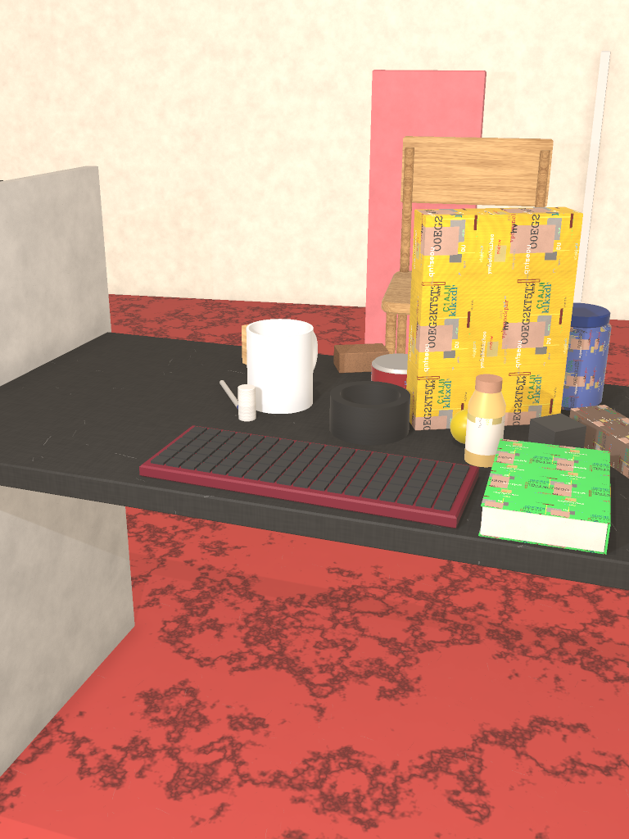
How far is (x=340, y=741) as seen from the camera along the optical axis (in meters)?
1.481

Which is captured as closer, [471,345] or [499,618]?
[471,345]

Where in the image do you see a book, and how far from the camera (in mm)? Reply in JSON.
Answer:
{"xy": [549, 496], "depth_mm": 891}

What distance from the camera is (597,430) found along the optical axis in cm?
105.8

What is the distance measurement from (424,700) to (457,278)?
834 mm

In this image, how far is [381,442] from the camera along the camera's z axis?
43.09 inches

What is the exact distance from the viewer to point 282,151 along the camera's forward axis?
396.5cm

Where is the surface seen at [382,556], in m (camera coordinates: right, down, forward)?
(0.155, 0.312, 2.041)

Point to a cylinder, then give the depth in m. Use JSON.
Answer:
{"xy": [246, 402], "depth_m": 1.155}

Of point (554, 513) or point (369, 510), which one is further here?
point (369, 510)

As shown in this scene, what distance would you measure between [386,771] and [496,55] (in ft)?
10.196

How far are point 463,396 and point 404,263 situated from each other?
1623 millimetres

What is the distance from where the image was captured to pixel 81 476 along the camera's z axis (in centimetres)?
100.9

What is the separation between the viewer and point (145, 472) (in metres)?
1.003

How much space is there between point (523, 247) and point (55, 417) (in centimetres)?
63.2

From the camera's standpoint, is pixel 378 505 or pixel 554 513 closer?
pixel 554 513

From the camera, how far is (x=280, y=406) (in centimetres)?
118.7

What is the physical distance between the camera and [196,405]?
1.220 metres

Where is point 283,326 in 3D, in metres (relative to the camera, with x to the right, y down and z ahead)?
(-0.042, -0.128, 1.236)
